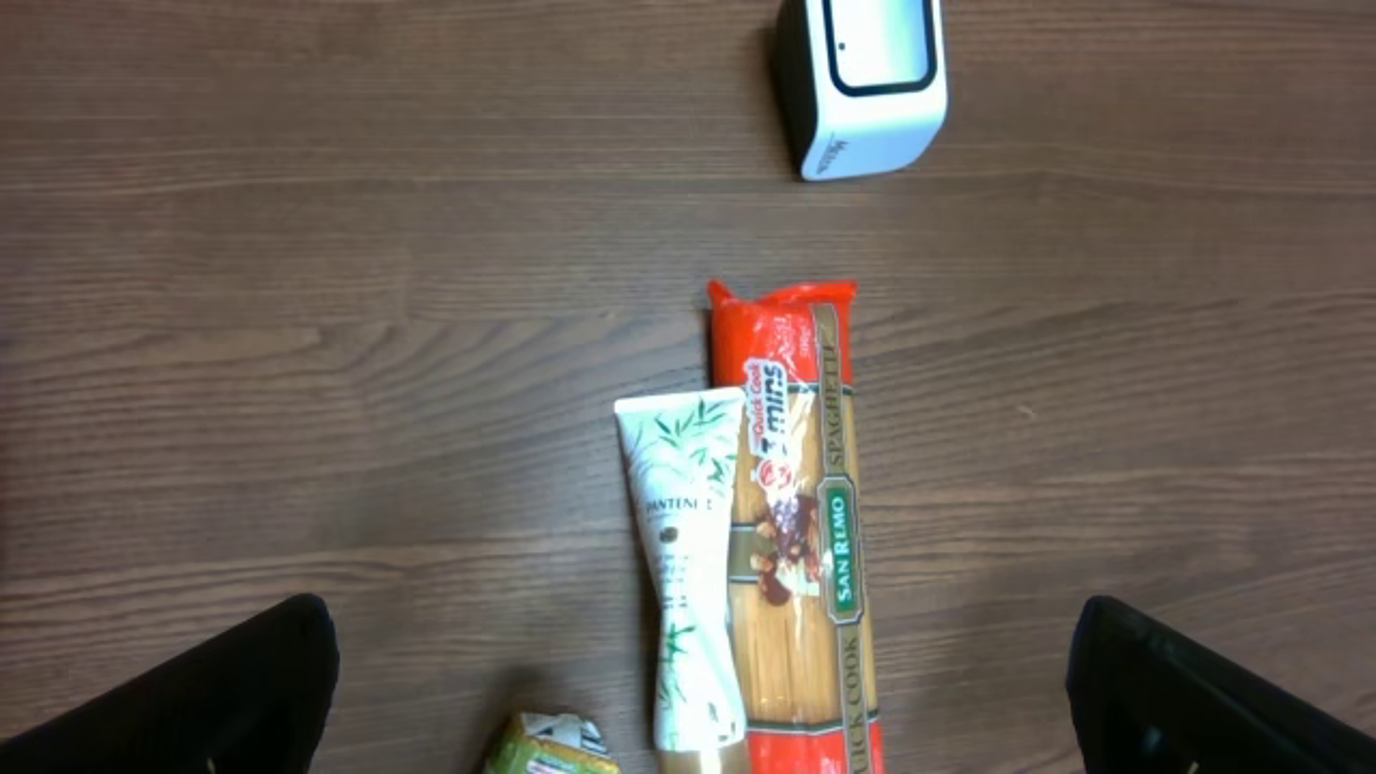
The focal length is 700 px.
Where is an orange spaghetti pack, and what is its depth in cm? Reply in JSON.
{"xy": [781, 334], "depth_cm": 40.1}
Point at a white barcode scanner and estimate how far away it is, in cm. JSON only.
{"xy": [856, 46], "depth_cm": 41.3}
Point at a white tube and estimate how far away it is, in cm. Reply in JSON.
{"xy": [680, 428], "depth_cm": 38.7}
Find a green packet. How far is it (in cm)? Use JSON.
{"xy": [551, 742], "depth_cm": 33.4}
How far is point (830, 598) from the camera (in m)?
0.379
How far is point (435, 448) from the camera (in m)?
0.390
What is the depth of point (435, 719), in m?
0.363
